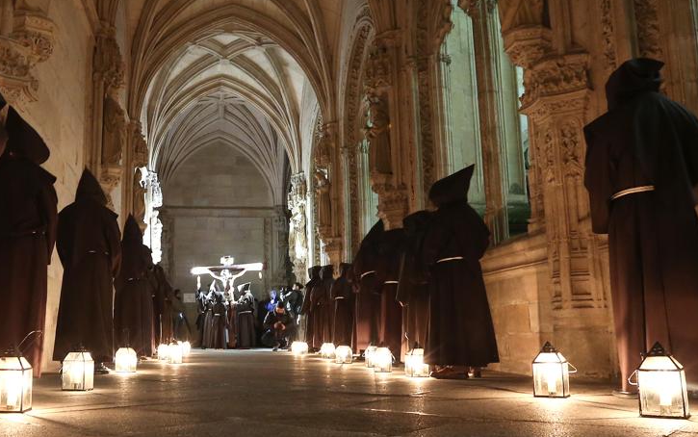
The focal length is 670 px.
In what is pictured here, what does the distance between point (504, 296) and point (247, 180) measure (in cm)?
2715

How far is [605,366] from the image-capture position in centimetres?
640

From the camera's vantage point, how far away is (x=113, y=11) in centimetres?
1238

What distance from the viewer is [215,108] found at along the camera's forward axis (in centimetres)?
3086

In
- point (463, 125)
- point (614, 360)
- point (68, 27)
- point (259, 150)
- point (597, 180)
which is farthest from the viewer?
point (259, 150)

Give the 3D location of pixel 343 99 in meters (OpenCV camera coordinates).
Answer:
(-0.23, -3.14, 17.84)

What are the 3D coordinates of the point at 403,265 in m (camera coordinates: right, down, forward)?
(0.56, 0.52, 7.70)

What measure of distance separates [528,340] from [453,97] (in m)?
5.28

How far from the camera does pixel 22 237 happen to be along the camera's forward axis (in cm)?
425

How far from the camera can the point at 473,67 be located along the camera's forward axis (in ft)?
39.4

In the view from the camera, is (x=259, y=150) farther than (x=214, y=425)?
Yes

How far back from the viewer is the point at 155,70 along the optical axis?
1896 cm

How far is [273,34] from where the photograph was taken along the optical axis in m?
19.8

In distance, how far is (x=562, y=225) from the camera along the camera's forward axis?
22.3 ft

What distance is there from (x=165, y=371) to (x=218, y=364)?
2043 millimetres

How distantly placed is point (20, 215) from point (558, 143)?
5.01 metres

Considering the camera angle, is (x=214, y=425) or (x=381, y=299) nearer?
(x=214, y=425)

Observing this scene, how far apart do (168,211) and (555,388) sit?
30670 millimetres

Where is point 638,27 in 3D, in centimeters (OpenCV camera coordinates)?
(255, -173, 662)

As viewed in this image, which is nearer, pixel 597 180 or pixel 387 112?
pixel 597 180

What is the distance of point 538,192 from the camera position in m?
7.58

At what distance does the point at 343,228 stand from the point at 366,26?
508cm

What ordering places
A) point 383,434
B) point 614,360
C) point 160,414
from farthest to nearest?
point 614,360, point 160,414, point 383,434
